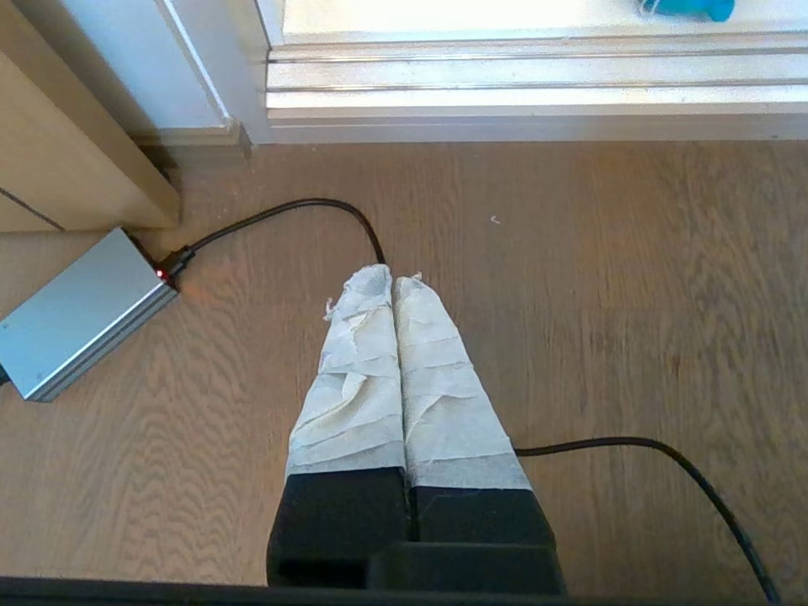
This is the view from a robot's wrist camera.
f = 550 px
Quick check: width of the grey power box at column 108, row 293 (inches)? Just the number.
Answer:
4.5
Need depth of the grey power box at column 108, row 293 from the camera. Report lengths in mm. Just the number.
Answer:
678
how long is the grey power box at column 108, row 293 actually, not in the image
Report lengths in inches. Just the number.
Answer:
8.7
